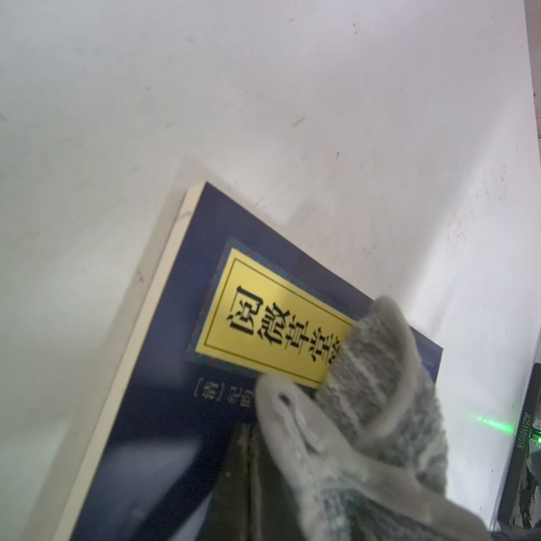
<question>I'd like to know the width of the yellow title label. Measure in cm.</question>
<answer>3.0 cm</answer>
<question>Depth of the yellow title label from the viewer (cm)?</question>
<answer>10.4 cm</answer>
